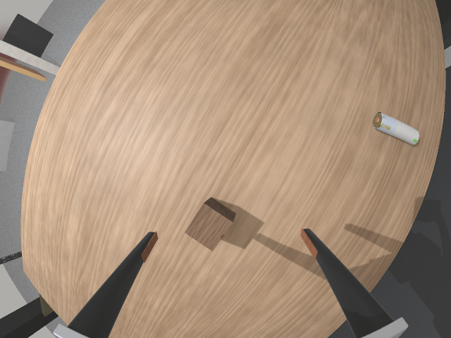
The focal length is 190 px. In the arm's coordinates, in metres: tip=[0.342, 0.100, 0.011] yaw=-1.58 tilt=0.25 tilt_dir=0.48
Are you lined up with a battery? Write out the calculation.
Battery: pixel (395, 128)
Spot straight below the gripper: (237, 211)
Gap right in the image ≈ 0.191 m
Gap up in the image ≈ 0.090 m
Image right, in the arm's axes = (cos(yaw), sin(yaw)) = (cos(-1.58), sin(-1.58)) = (-0.009, -1.000)
Image up, in the arm's axes = (-sin(yaw), cos(yaw)) = (1.000, -0.009)
Move = gap right × image right + gap up × image up = 0.191 × (-0.009, -1.000) + 0.090 × (1.000, -0.009) = (0.088, -0.192) m
Target = tip + move = (0.342, 0.100) + (0.088, -0.192) = (0.430, -0.092) m
Length of the move = √(0.088² + (-0.192)²) = 0.211 m
Lined up (within 0.02 m)? 0.211 ≥ 0.02, so no
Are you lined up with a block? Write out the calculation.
Block: pixel (211, 223)
Spot straight below the gripper: (237, 211)
Gap right in the image ≈ -0.022 m
Gap up in the image ≈ -0.003 m
Image right, in the arm's axes = (cos(yaw), sin(yaw)) = (cos(-1.58), sin(-1.58)) = (-0.009, -1.000)
Image up, in the arm's axes = (-sin(yaw), cos(yaw)) = (1.000, -0.009)
Move = gap right × image right + gap up × image up = -0.022 × (-0.009, -1.000) + (-0.003) × (1.000, -0.009) = (-0.003, 0.022) m
Target = tip + move = (0.342, 0.100) + (-0.003, 0.022) = (0.339, 0.122) m
Length of the move = √((-0.003)² + 0.022²) = 0.022 m
Lined up (within 0.02 m)? 0.022 ≥ 0.02, so no
